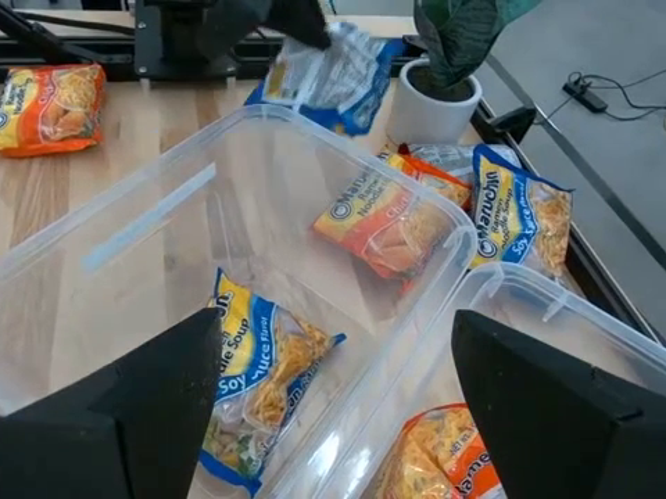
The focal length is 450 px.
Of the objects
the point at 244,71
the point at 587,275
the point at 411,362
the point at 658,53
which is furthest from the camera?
the point at 658,53

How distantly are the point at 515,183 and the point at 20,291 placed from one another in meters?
0.43

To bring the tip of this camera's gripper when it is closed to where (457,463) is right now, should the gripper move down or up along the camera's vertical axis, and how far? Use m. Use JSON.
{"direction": "down", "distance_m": 0.091}

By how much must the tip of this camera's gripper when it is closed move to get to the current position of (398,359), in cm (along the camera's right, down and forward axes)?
(3.0, 3.5, 11.5)

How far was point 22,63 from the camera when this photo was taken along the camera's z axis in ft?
1.69

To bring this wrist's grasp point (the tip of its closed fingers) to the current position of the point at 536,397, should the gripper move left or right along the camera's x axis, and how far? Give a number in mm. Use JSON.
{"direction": "right", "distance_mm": 32}

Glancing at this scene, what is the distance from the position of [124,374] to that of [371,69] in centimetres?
36.5

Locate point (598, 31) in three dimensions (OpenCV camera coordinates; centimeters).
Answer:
(175.0, -144.8, 311.1)

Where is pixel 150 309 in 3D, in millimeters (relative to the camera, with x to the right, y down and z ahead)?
(-156, 51, 372)

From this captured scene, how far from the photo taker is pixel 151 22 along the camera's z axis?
57.3 cm

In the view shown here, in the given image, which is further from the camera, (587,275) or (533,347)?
(587,275)

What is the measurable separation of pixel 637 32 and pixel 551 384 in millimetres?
3976

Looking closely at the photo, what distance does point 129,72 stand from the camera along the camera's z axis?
0.54 meters

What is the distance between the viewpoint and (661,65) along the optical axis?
114.27 inches

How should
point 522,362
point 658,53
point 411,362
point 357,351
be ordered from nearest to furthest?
point 522,362 → point 411,362 → point 357,351 → point 658,53

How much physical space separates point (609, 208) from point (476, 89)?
1764 millimetres

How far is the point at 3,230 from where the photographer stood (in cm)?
39.3

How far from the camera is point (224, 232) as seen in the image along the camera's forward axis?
0.43m

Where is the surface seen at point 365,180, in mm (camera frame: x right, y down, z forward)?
(22, -48, 317)

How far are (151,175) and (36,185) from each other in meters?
0.24

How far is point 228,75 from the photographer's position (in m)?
0.57

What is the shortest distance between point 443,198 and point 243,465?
0.688ft

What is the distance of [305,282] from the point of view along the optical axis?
41.6 cm

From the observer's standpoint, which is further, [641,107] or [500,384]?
[641,107]

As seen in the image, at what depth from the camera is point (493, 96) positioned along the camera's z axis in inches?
93.58

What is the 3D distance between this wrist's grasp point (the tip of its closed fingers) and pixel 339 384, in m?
0.27

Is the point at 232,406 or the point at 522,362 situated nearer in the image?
the point at 522,362
